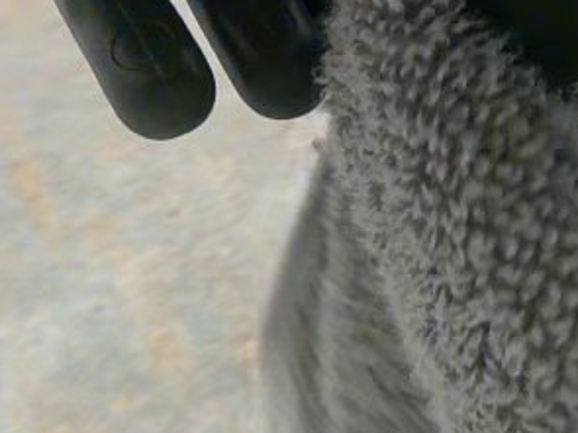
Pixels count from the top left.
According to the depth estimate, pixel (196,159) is 57 centimeters from the camera.
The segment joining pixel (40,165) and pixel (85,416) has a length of 18 centimeters.
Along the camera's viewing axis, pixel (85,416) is 56 centimeters out.
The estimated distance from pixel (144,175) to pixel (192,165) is 4 centimeters.
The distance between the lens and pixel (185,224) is 57 centimeters.
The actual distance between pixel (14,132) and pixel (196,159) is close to 14 centimeters.
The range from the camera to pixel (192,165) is 57 centimeters.
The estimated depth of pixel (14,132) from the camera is 59 centimeters.
